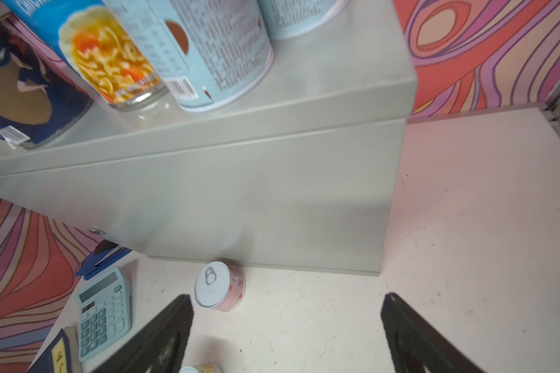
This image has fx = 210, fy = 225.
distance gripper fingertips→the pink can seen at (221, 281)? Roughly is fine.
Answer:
33 cm
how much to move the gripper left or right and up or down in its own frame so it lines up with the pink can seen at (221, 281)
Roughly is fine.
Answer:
left by 12 cm, then down by 23 cm
